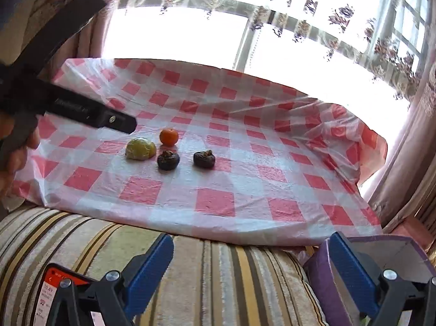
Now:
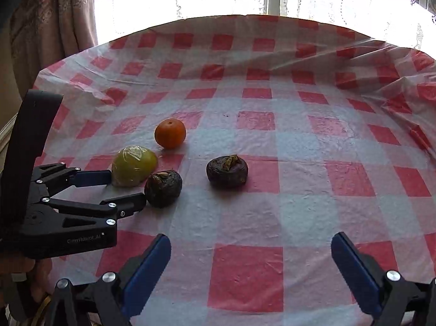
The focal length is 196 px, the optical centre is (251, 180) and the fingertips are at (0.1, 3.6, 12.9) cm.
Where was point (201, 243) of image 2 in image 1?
[190, 186]
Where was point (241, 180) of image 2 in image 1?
[212, 163]
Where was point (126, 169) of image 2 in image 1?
[141, 148]
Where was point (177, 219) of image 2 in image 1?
[176, 175]
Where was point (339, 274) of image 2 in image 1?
[265, 208]
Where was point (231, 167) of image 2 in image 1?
[208, 155]
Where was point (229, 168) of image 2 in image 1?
[207, 155]
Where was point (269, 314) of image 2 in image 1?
[227, 216]
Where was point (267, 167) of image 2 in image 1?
[224, 162]
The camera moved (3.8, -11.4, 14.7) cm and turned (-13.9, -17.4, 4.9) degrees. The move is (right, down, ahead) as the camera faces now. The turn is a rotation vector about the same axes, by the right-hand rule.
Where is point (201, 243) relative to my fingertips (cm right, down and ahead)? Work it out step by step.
Same point in image 1: (190, 186)
Lens distortion: small
With the camera's turn undone = (190, 186) rotated by (13.9, 17.4, -4.9) degrees = (250, 141)
Disparity in y = 141 − 243 = -102 px
Pixels from centre = 141 − 180 = -39 px
Depth = (focal length × move down − pixels from centre × move ahead) / disparity = (196 × (-11.4) − (-39) × 14.7) / (-102) = (-2234.4 − (-573.3)) / (-102) = -1661.1 / (-102) = 16.3 cm
Right of the camera ≈ -4.4 cm
Down from the camera ≈ 5.5 cm
Offset = (right, down, depth) − fingertips = (-4.4, 5.5, 16.3) − (0.1, 3.6, 12.9) = (-4.5, 1.9, 3.4) cm
Between the fingers? no
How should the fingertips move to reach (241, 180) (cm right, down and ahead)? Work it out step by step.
Same point in image 1: (212, 163)
Lens distortion: small
With the camera's turn undone = (212, 163) rotated by (13.9, 17.4, -4.9) degrees = (268, 114)
Disparity in y = 114 − 180 = -66 px
Pixels from centre = 114 − 180 = -66 px
Depth = (focal length × move down − pixels from centre × move ahead) / disparity = (196 × (-11.4) − (-66) × 14.7) / (-66) = (-2234.4 − (-970.2)) / (-66) = -1264.2 / (-66) = 19.2 cm
Right of the camera = (x − centre x) × depth / focal length = (241 − 251) × 19.2 / 196 = -1.0 cm
Down from the camera = (y − centre y) × depth / focal length = (180 − 180) × 19.2 / 196 = 0.0 cm
Offset = (right, down, depth) − fingertips = (-1.0, 0.0, 19.2) − (0.1, 3.6, 12.9) = (-1.1, -3.6, 6.3) cm
Between the fingers? no
